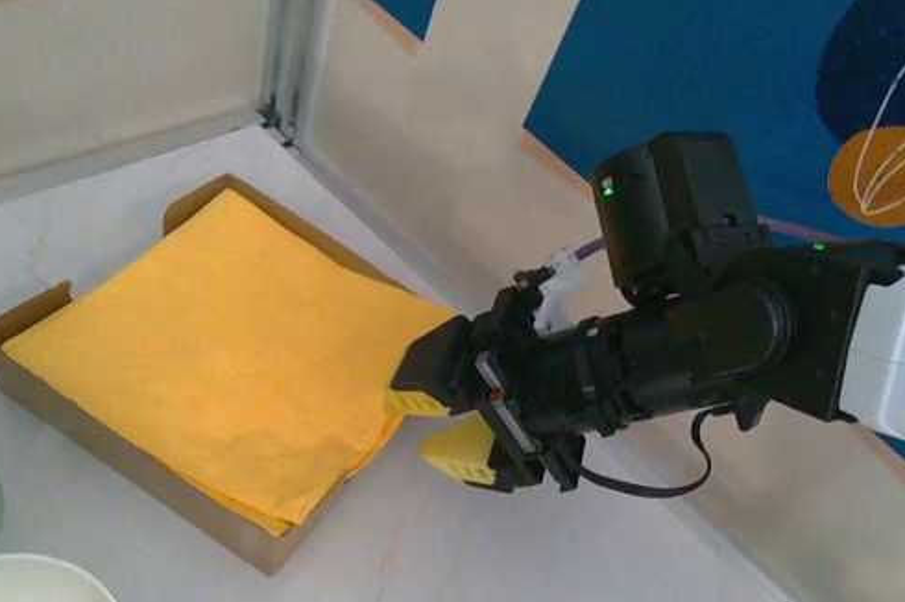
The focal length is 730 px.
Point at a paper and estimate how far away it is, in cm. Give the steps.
Location: (215, 337)
Endpoints: (128, 269), (386, 441)
Size in pixels = √((386 - 128)² + (441 - 269)²) = 310 px
True size ≈ 20.0 cm
Distance from the camera = focal length · true size / size in pixels = 730 · 20.0 / 310 = 47.1 cm
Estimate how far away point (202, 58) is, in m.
0.61
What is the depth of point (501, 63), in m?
0.55
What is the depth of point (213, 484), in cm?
40.8
